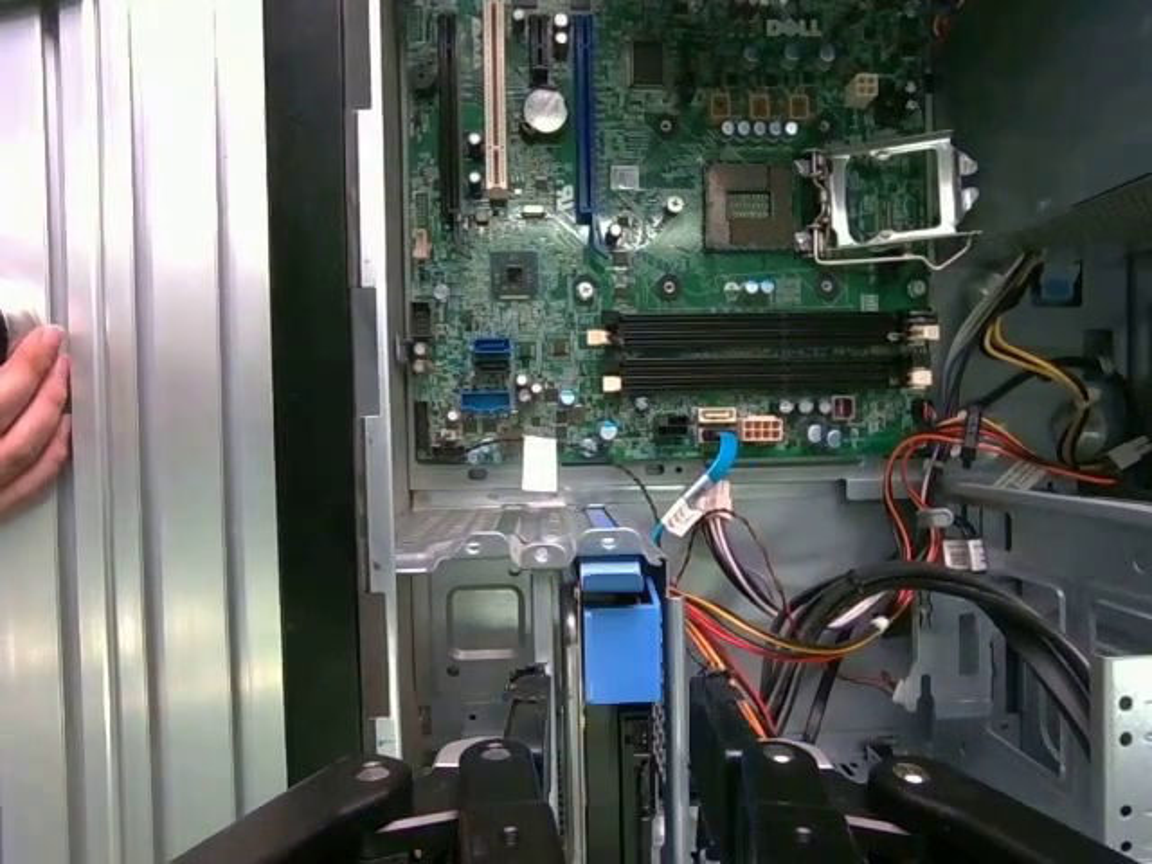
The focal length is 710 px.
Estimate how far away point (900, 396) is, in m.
0.34
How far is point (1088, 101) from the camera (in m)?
0.25
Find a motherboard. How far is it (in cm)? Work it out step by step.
Position in the image: (657, 261)
Endpoints: (409, 232), (917, 232)
Apparent span = 917 - 409 = 508 px
Physical span ≈ 23.2 cm
Distance from the camera = focal length · physical span / apparent span = 710 · 23.2 / 508 = 32.4 cm
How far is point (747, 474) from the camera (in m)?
0.34
